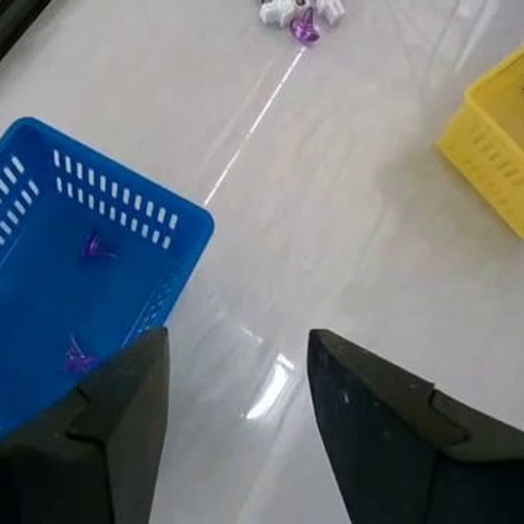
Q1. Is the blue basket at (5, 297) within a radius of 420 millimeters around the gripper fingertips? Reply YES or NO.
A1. YES

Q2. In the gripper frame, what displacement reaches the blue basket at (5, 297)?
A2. left 119 millimeters, then down 51 millimeters, then forward 145 millimeters

